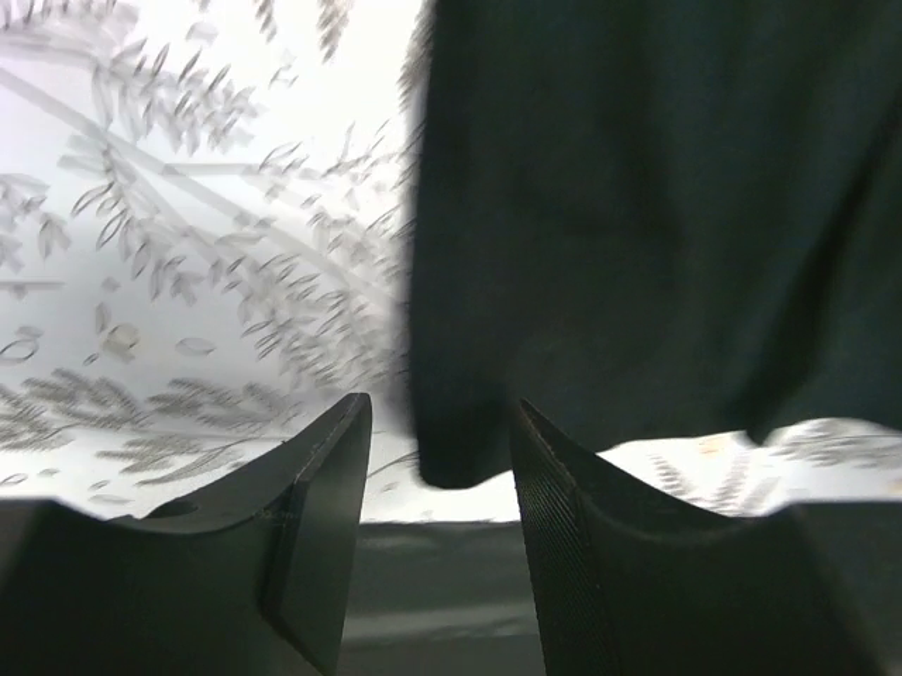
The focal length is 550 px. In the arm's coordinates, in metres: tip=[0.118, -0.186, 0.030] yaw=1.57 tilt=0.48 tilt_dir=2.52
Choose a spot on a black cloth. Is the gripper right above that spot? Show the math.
Black cloth: at (658, 231)
Going straight down, the gripper lands at: (421, 383)
Gap right in the image: about 0.068 m
Gap up in the image: about 0.042 m
Image right, in the arm's axes = (cos(yaw), sin(yaw)) = (cos(1.57), sin(1.57)) = (0.001, 1.000)
Image up, in the arm's axes = (-sin(yaw), cos(yaw)) = (-1.000, 0.001)
Move = gap right * image right + gap up * image up = 0.068 * (0.001, 1.000) + 0.042 * (-1.000, 0.001) = (-0.042, 0.068) m
Goal = tip + move = (0.118, -0.186) + (-0.042, 0.068) = (0.076, -0.118) m
Length of the move = sqrt((-0.042)^2 + 0.068^2) = 0.080 m
Lined up (within 0.02 m)? 0.080 >= 0.02, so no
